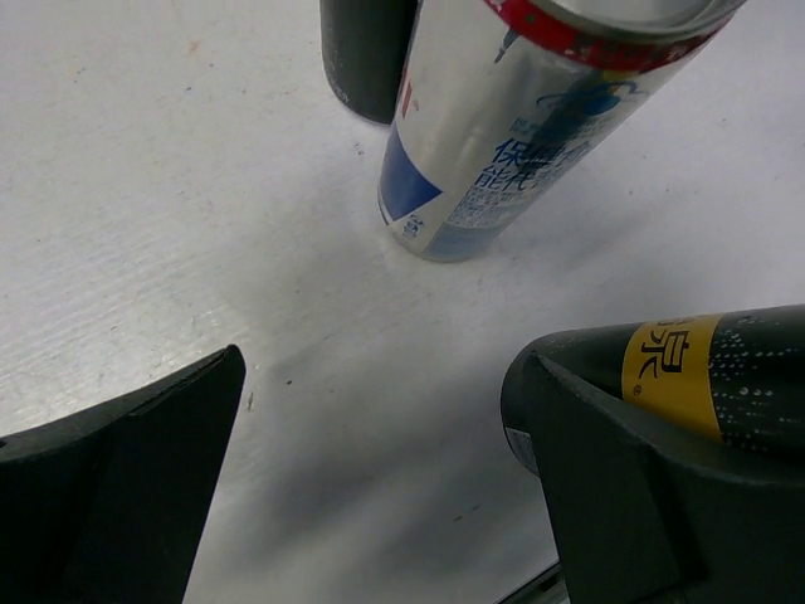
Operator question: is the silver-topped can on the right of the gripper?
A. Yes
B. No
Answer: A
